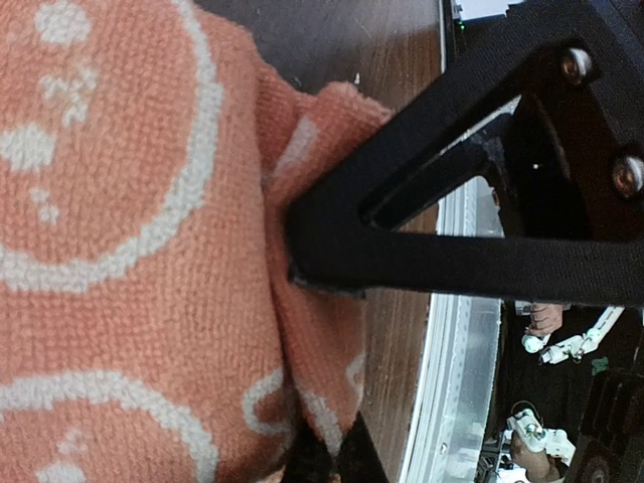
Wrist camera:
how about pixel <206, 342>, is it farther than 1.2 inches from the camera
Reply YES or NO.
YES

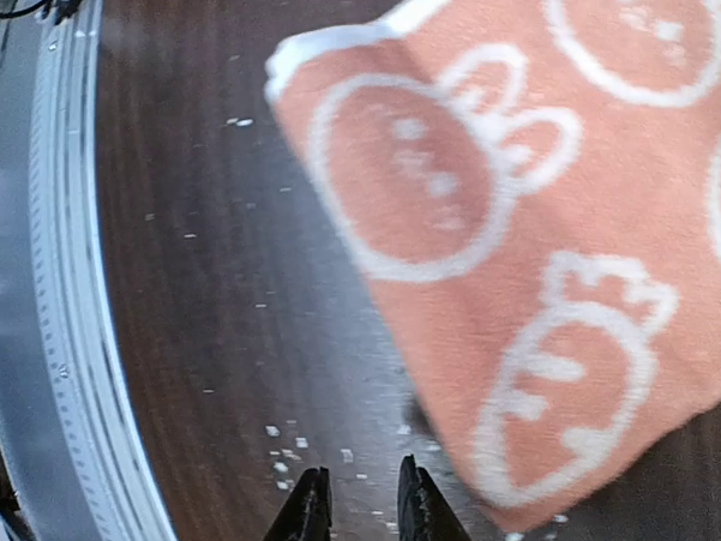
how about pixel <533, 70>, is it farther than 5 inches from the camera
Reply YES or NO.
NO

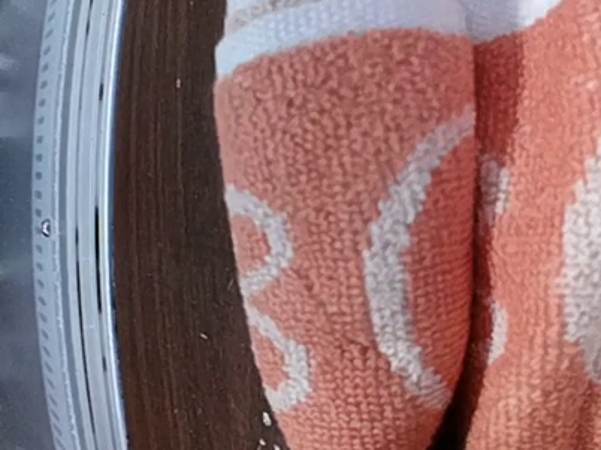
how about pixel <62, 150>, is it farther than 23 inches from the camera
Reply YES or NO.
NO

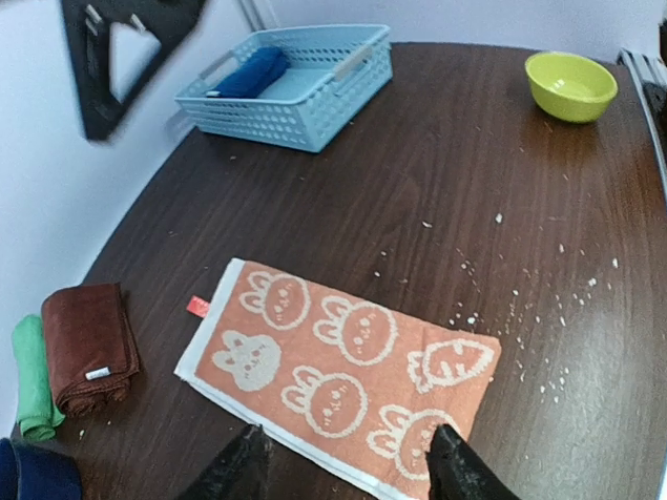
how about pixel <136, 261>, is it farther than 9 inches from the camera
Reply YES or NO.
YES

